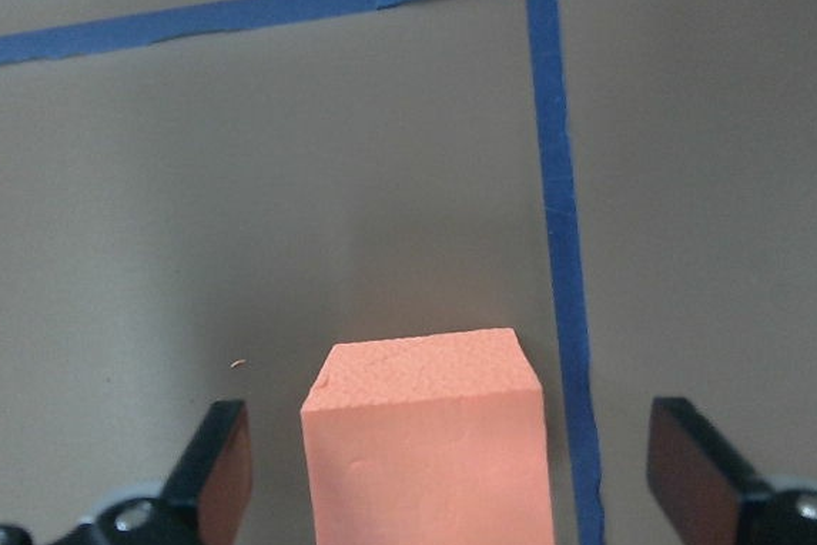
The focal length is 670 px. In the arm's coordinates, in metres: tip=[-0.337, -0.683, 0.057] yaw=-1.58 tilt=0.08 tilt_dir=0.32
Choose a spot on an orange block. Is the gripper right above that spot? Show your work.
Orange block: at (424, 434)
Where the gripper would land: (447, 416)
Gap right in the picture ≈ -0.006 m
Gap up in the picture ≈ -0.004 m
Picture right, in the arm's axes = (cos(yaw), sin(yaw)) = (cos(-1.58), sin(-1.58)) = (-0.009, -1.000)
Picture up, in the arm's axes = (-sin(yaw), cos(yaw)) = (1.000, -0.009)
Move = gap right × picture right + gap up × picture up = -0.006 × (-0.009, -1.000) + (-0.004) × (1.000, -0.009) = (-0.004, 0.006) m
Goal = tip + move = (-0.337, -0.683) + (-0.004, 0.006) = (-0.341, -0.677) m
Distance to move = √((-0.004)² + 0.006²) = 0.007 m
Lined up (within 0.02 m)? 0.007 < 0.02, so yes
